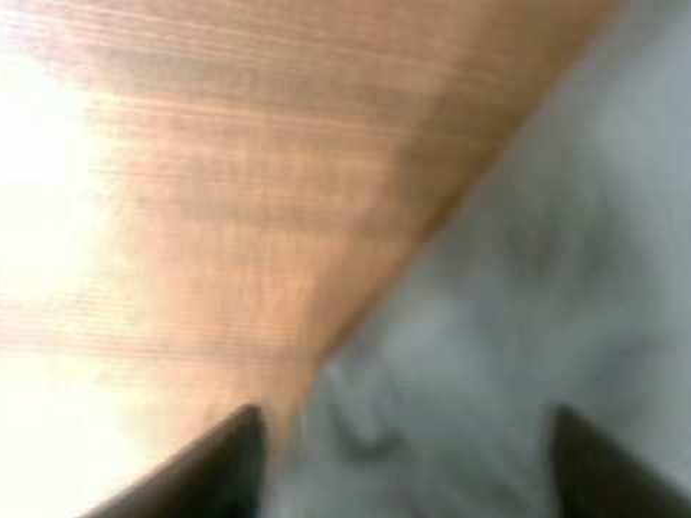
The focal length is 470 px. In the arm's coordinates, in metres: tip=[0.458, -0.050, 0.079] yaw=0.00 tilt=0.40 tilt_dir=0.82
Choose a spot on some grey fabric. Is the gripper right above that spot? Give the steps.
Grey fabric: at (636, 286)
Spot straight below the gripper: (343, 308)
Error right in the image ≈ 0.138 m
Error up in the image ≈ 0.001 m
Image right, in the arm's axes = (cos(yaw), sin(yaw)) = (cos(0.00), sin(0.00)) = (1.000, 0.000)
Image up, in the arm's axes = (-sin(yaw), cos(yaw)) = (0.000, 1.000)
Move = error right * image right + error up * image up = 0.138 * (1.000, 0.000) + 0.001 * (0.000, 1.000) = (0.138, 0.001) m
Goal = tip + move = (0.458, -0.050) + (0.138, 0.001) = (0.596, -0.049) m
Length of the move = sqrt(0.138^2 + 0.001^2) = 0.138 m
Lined up (within 0.02 m)? 0.138 >= 0.02, so no
